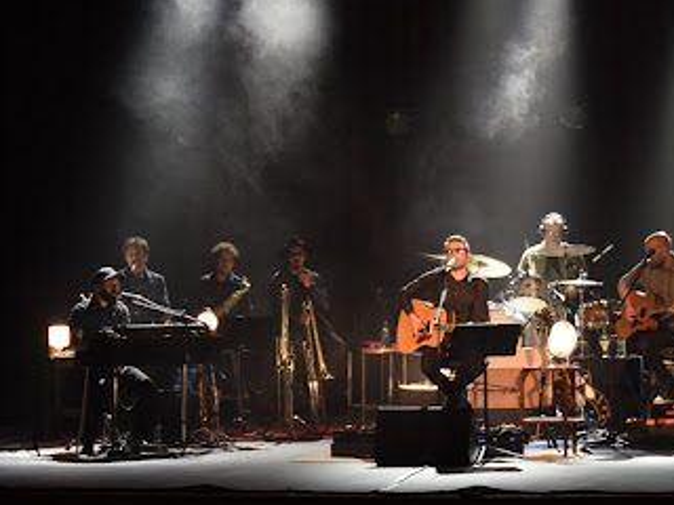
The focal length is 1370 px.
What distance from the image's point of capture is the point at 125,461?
10260 millimetres

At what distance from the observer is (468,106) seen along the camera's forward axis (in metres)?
14.7

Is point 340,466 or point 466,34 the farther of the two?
point 466,34

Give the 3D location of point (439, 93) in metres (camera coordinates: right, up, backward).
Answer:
(1.09, 1.71, -14.68)

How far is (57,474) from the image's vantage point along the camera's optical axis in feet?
30.2

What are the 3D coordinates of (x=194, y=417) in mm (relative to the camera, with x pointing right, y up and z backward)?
(-1228, -1434, -12200)

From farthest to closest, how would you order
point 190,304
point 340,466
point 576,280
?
point 190,304 → point 576,280 → point 340,466

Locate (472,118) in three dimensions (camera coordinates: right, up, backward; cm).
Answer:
(146, 144, -1472)

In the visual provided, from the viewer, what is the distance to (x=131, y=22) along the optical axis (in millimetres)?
14519

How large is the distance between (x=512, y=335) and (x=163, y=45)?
6.42 metres

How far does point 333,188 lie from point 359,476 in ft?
20.8

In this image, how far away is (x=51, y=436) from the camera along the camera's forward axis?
41.0 feet

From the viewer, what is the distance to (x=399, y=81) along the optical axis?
14673 millimetres

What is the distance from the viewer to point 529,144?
14.8m

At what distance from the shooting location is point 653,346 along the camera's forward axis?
11.3 meters

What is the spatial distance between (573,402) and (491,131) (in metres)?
4.54

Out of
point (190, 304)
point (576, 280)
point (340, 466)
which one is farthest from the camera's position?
point (190, 304)

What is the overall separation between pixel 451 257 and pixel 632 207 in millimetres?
4065

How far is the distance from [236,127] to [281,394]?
317 centimetres

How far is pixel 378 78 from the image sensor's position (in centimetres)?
1469

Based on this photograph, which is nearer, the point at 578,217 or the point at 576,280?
the point at 576,280

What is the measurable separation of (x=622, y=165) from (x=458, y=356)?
555cm

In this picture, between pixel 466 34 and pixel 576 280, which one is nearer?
pixel 576 280
